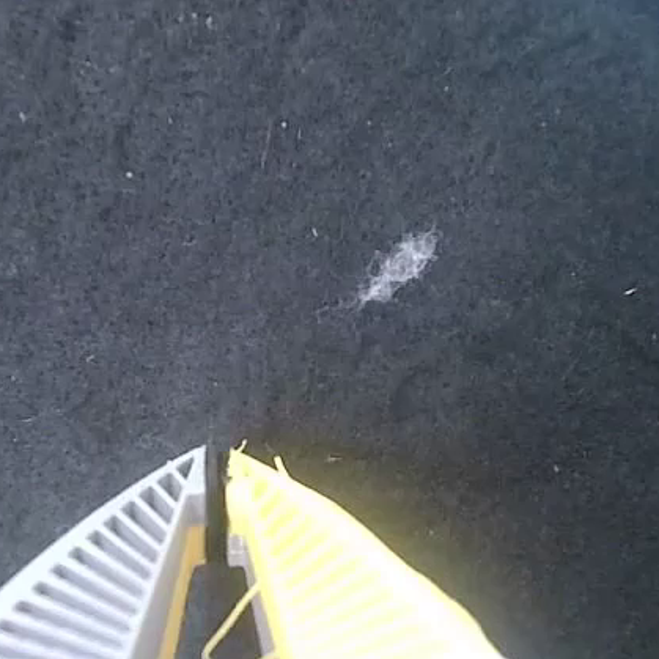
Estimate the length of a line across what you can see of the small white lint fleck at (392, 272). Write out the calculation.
Physical span ≈ 2.0 cm
Opposite edges: (360, 303), (436, 232)
Span in the image = √((436 - 360)² + (303 - 232)²) = 104 px
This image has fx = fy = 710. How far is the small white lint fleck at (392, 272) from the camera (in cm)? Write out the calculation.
Distance = focal length · physical span / span in the image = 710 · 2.0 / 104 = 13.7 cm
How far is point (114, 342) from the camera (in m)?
0.136
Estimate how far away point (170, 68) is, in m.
0.137
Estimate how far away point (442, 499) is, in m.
0.135
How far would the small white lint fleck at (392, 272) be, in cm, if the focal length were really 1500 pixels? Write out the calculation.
Distance = focal length · physical span / span in the image = 1500 · 2.0 / 104 = 28.8 cm
